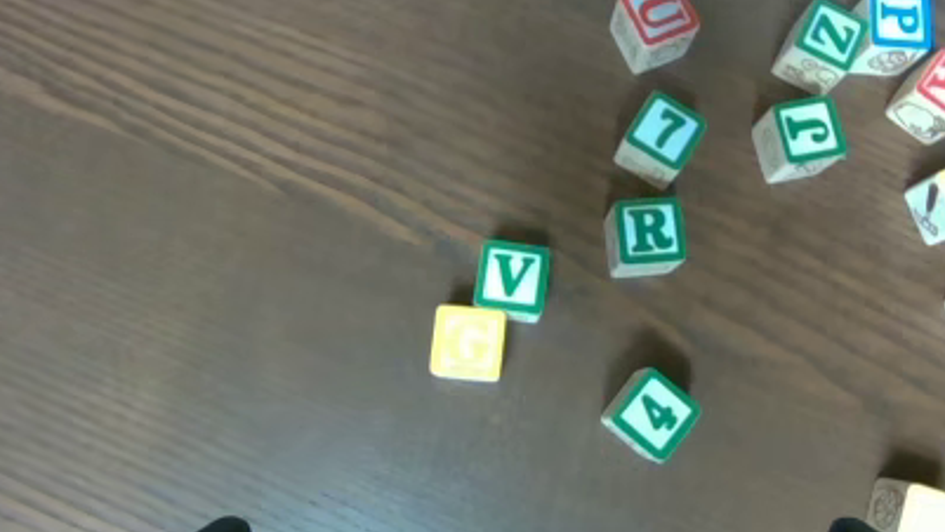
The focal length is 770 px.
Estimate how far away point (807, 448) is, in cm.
36.2
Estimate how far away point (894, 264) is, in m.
0.379
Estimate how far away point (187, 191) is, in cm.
36.5
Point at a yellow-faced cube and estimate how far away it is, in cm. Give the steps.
Position in the image: (470, 328)
Endpoints: (465, 380), (471, 310)
Apparent span = sqrt((471 - 465)^2 + (380 - 310)^2) = 70 px
True span: about 3.0 cm
Distance = focal length * true span / apparent span = 770 * 3.0 / 70 = 33.0 cm
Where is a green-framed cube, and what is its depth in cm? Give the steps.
Position in the image: (512, 264)
Endpoints: (507, 317), (518, 242)
Apparent span = sqrt((518 - 507)^2 + (317 - 242)^2) = 76 px
True span: about 3.3 cm
Distance = focal length * true span / apparent span = 770 * 3.3 / 76 = 33.4 cm
